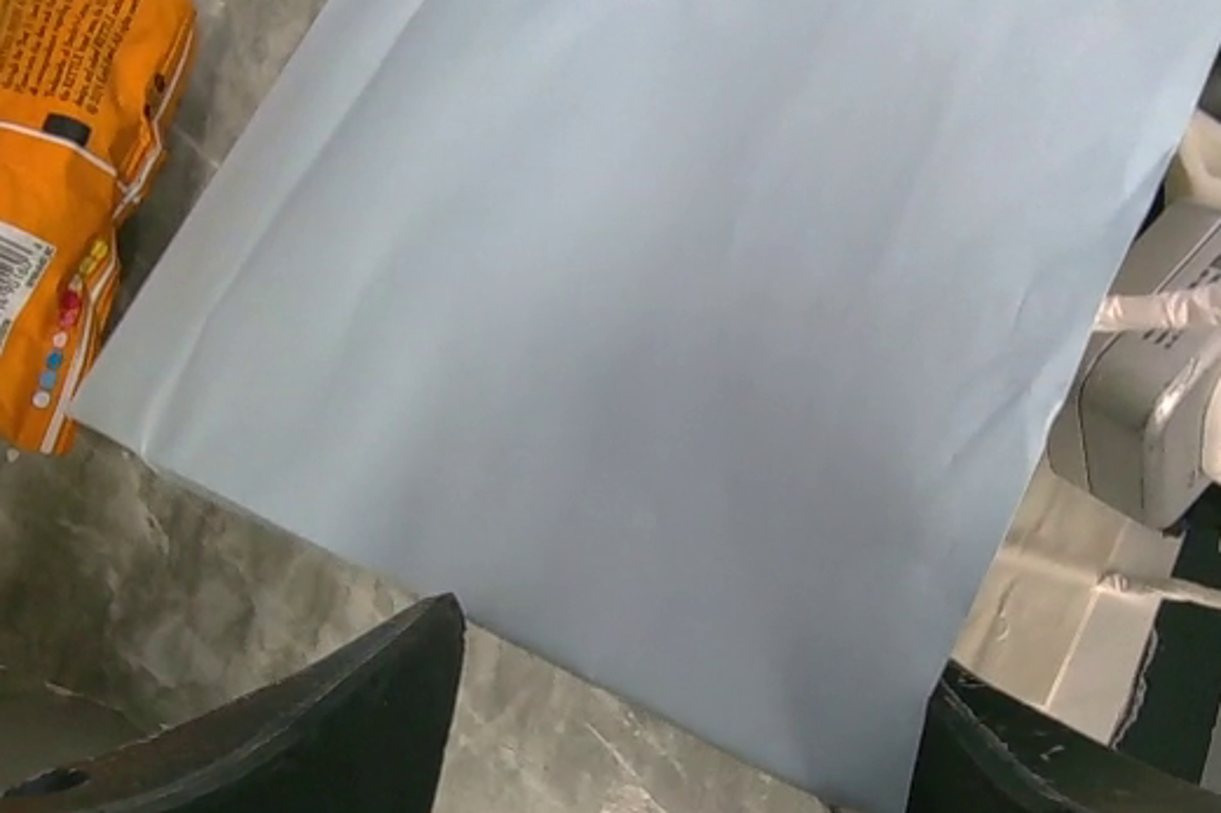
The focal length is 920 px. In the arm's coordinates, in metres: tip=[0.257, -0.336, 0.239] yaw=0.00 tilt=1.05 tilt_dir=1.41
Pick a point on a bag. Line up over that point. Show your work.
Bag: at (66, 52)
Where the gripper would land: (654, 623)
Offset right in the image ≈ -0.161 m
Offset up in the image ≈ 0.184 m
Image right, in the arm's axes = (cos(yaw), sin(yaw)) = (cos(0.00), sin(0.00)) = (1.000, 0.000)
Image up, in the arm's axes = (-sin(yaw), cos(yaw)) = (0.000, 1.000)
Move = offset right × image right + offset up × image up = -0.161 × (1.000, 0.000) + 0.184 × (0.000, 1.000) = (-0.161, 0.184) m
New position = tip + move = (0.257, -0.336) + (-0.161, 0.184) = (0.096, -0.152) m
Distance to move = √((-0.161)² + 0.184²) = 0.244 m
Lined up to begin with (within 0.02 m)? 0.244 ≥ 0.02, so no
